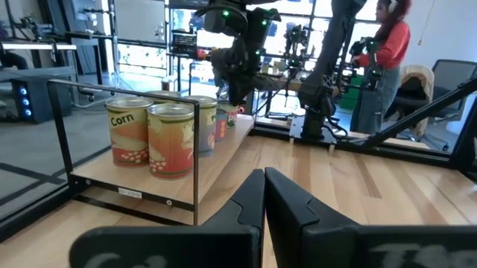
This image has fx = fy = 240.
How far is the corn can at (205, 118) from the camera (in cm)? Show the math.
Actual size ≈ 10.3 cm
Endpoints: (200, 96), (213, 150)
Apparent size = √((213 − 200)² + (150 − 96)²) = 56 px
Depth = focal length × actual size ÷ apparent size = 240 × 10.3 ÷ 56 = 44.1 cm
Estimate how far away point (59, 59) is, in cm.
301.0
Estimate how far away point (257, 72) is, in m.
0.52
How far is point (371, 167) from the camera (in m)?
0.57
